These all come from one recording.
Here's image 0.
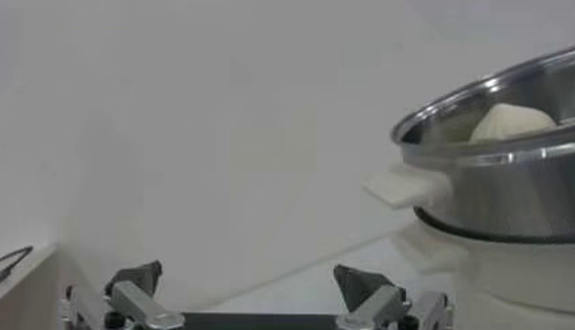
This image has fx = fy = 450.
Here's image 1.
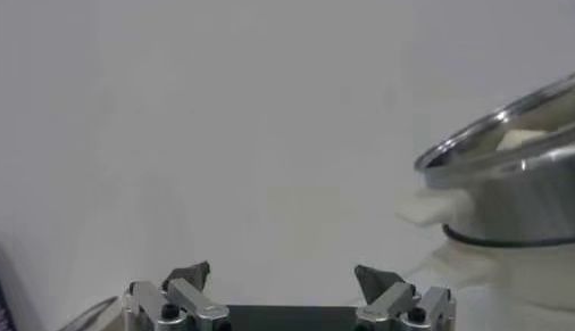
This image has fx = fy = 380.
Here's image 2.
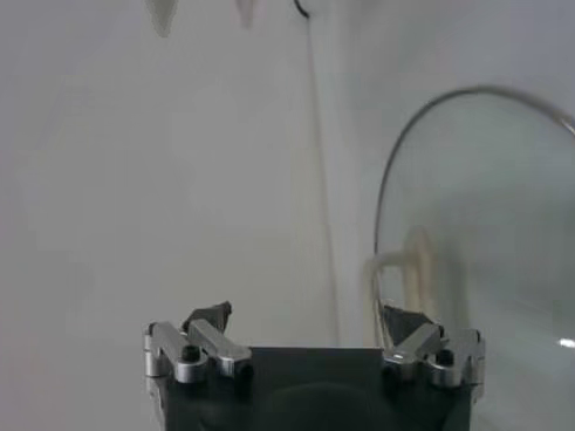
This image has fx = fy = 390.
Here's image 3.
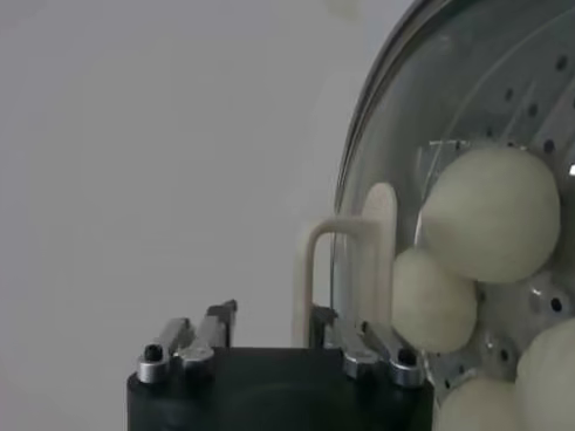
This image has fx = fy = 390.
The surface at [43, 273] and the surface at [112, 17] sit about 345 millimeters from each other.
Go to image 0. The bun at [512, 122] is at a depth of 463 millimeters.
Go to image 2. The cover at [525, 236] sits 211 millimeters from the camera.
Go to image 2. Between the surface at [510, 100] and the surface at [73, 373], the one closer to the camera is the surface at [510, 100].
